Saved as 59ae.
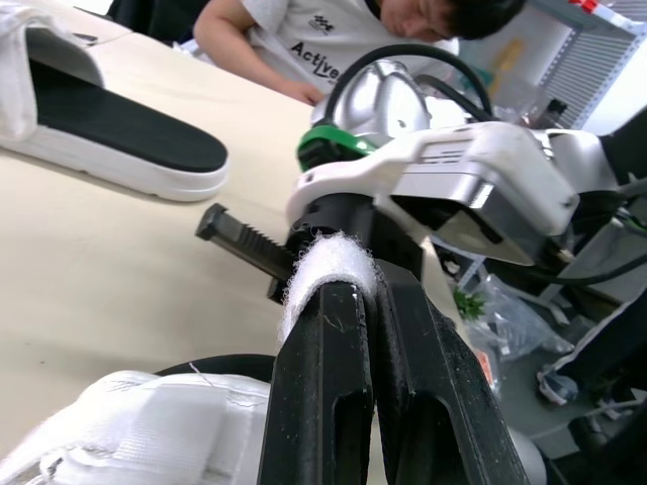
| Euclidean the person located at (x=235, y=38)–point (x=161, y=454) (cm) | 90 |
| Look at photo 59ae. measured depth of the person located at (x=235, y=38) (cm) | 84 |
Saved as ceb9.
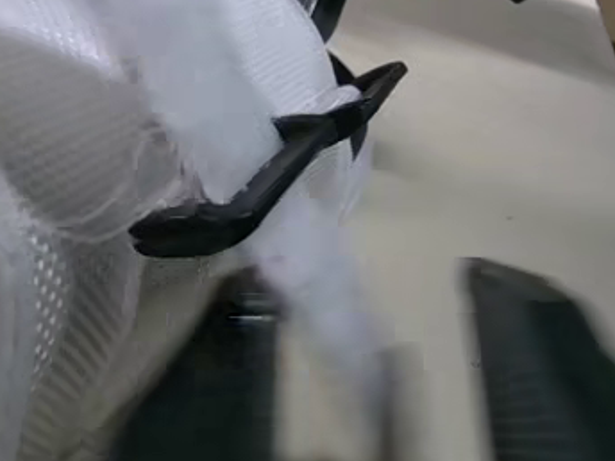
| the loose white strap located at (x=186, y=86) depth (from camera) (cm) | 7 |
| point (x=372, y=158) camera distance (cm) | 20 |
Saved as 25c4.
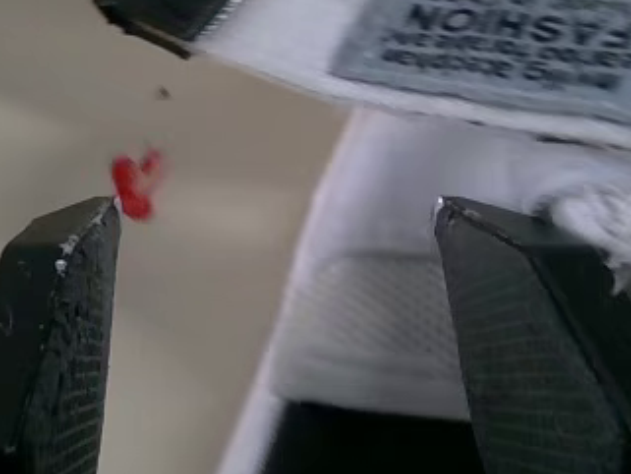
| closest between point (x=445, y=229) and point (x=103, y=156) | point (x=445, y=229) |
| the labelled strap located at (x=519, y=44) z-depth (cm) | 9 |
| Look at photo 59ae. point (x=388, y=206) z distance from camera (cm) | 16 |
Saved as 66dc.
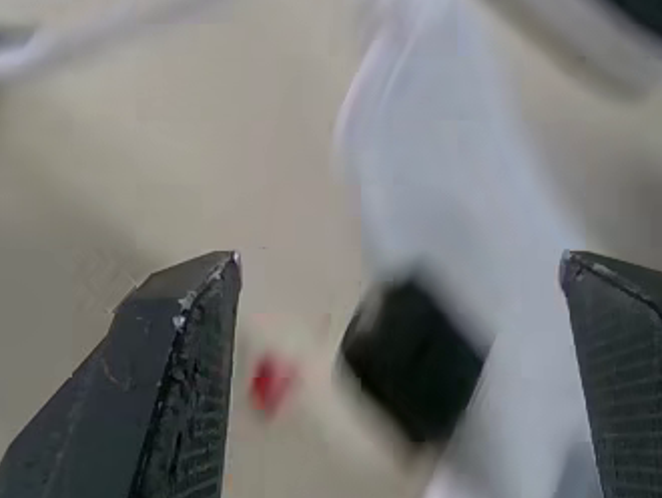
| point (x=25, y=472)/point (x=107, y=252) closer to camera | point (x=25, y=472) |
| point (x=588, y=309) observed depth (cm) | 9 |
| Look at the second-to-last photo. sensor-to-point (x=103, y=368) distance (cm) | 9 |
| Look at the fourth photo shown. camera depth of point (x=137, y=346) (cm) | 7 |
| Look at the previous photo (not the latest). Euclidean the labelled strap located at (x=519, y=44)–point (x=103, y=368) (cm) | 6 |
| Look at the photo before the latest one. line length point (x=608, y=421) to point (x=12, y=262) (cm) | 5 |
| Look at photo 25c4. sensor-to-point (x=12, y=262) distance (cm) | 7 |
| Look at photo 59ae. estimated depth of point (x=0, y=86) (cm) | 22 |
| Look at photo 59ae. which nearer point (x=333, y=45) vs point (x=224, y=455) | point (x=224, y=455) |
